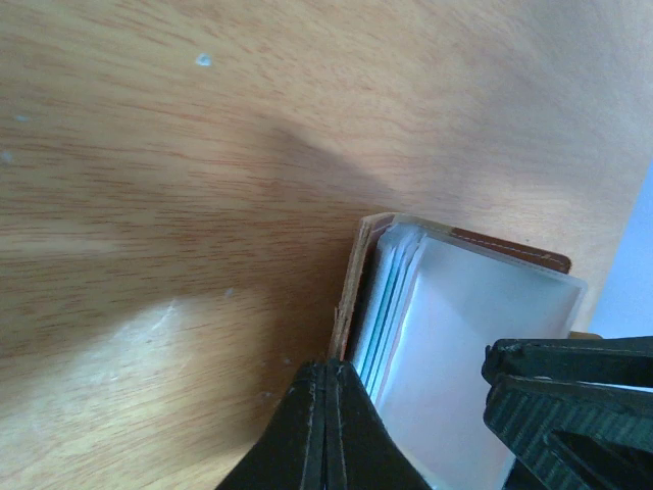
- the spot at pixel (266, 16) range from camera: 98 mm.
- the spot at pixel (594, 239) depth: 429 mm.
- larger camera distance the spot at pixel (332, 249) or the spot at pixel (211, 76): The spot at pixel (332, 249).
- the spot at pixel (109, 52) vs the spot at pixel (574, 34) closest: The spot at pixel (109, 52).
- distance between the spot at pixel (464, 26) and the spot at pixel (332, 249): 103 mm.
